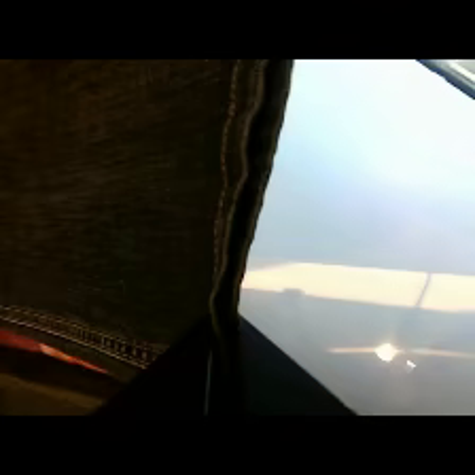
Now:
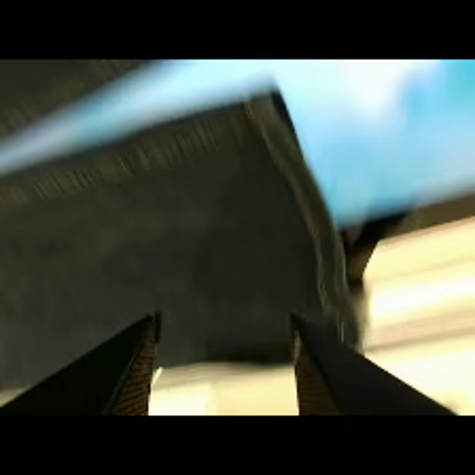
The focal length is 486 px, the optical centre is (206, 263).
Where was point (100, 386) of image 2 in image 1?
on the gripper
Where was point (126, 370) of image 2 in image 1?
on the gripper
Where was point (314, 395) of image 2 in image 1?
on the gripper
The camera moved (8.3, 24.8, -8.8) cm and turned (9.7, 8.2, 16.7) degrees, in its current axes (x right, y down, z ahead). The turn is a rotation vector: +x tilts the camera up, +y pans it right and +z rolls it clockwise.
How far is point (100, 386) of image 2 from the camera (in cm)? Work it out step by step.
Match in image 1: it moves with the camera, so can't triangulate
Depth ≈ 11.2 cm
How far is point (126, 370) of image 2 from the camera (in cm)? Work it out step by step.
Match in image 1: it moves with the camera, so can't triangulate
Depth ≈ 12.6 cm
